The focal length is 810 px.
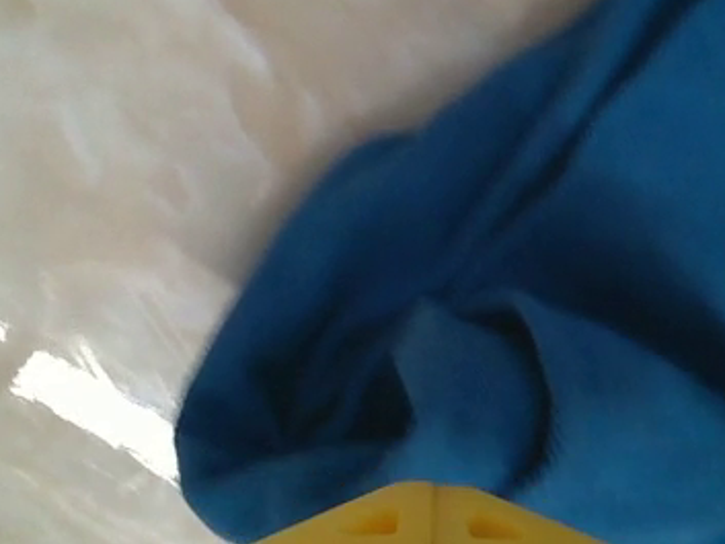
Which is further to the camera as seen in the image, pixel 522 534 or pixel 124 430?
pixel 124 430

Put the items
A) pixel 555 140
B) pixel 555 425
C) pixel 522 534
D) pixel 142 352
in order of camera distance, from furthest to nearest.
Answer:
pixel 142 352 → pixel 555 140 → pixel 555 425 → pixel 522 534

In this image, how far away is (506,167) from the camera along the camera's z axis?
18.8 cm

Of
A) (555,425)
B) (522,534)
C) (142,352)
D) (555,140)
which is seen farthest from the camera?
(142,352)

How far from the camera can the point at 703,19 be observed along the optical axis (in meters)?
0.180

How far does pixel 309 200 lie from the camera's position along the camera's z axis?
0.205 metres

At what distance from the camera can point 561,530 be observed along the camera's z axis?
0.080m

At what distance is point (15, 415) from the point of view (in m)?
0.218

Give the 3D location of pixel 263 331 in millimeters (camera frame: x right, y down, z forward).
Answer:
(-22, 13, 185)

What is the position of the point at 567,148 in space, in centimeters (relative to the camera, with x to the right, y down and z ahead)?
(4.9, -2.9, 18.8)

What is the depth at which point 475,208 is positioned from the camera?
189 millimetres

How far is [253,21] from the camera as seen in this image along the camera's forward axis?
0.193 m

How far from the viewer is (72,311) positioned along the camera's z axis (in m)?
0.210

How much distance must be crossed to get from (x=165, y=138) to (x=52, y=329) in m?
0.057

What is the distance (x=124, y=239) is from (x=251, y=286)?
42 millimetres

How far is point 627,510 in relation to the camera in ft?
0.516

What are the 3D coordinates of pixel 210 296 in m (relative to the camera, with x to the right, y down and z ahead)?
(-0.039, 0.006, 0.213)

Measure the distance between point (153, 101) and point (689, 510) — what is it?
0.152 metres

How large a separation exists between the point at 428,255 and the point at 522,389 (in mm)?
54

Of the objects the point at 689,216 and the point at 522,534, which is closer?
the point at 522,534

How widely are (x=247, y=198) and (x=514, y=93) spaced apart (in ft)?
0.234

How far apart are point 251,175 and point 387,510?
13.2 centimetres

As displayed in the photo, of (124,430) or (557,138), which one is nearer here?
(557,138)
